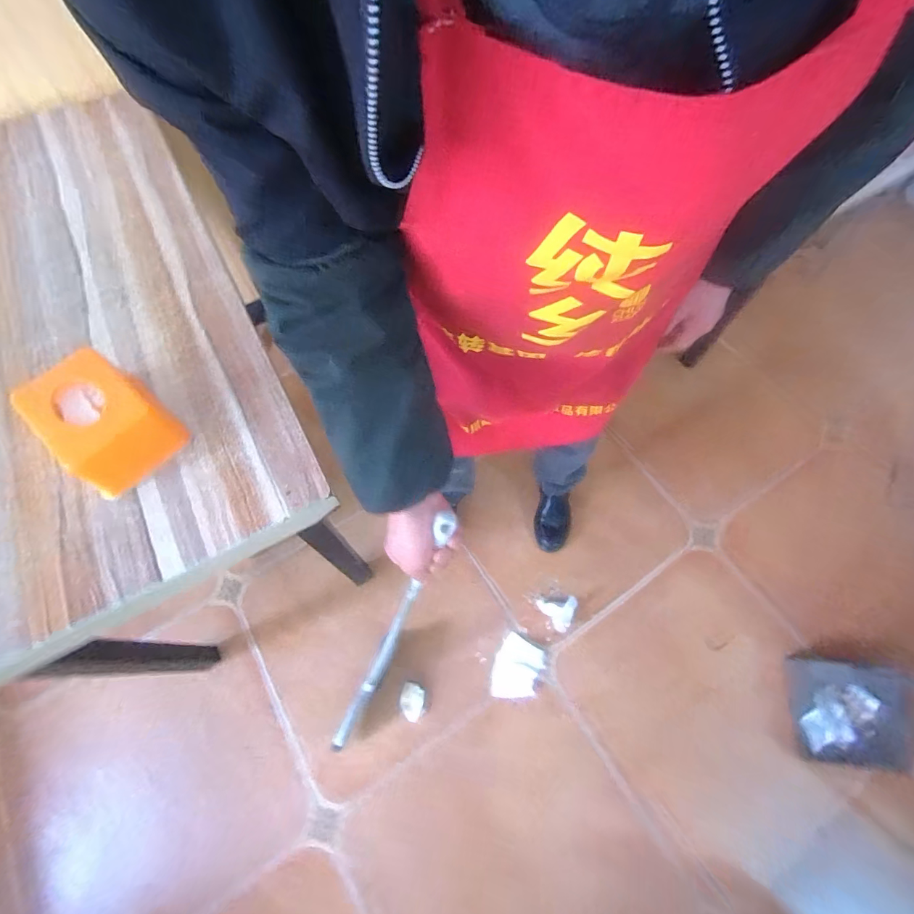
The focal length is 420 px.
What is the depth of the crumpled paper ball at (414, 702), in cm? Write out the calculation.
Endpoints: (413, 681), (411, 723)
Real span: about 10.3 cm
Span in pixels = sqrt((413 - 411)^2 + (723 - 681)^2) = 42 px
Depth = focal length * real span / span in pixels = 420 * 10.3 / 42 = 103.0 cm
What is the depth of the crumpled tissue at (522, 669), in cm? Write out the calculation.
Endpoints: (513, 630), (513, 700)
Real span: about 17.7 cm
Span in pixels = 700 - 630 = 70 px
Depth = focal length * real span / span in pixels = 420 * 17.7 / 70 = 106.2 cm
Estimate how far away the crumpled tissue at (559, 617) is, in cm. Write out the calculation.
Endpoints: (534, 604), (578, 604)
Real span: about 11.5 cm
Span in pixels = 578 - 534 = 44 px
Depth = focal length * real span / span in pixels = 420 * 11.5 / 44 = 109.8 cm
